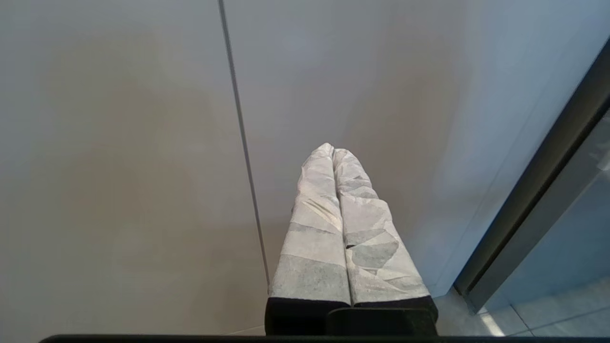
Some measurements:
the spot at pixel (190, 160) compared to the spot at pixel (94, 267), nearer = the spot at pixel (190, 160)
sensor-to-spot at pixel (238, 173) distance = 0.436 meters
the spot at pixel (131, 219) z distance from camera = 0.447 meters
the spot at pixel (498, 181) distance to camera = 0.598 meters
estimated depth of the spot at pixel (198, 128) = 0.374 meters
